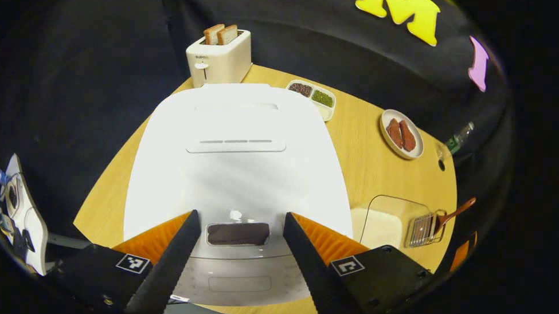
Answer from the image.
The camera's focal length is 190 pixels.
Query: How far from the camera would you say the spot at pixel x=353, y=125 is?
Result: 48.4 cm
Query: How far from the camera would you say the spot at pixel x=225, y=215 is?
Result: 14.9 cm
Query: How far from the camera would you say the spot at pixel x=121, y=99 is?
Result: 47.7 cm
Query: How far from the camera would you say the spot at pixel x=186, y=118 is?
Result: 19.1 cm
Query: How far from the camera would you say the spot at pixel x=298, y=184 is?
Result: 17.6 cm
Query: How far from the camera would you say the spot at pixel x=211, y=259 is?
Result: 12.7 cm
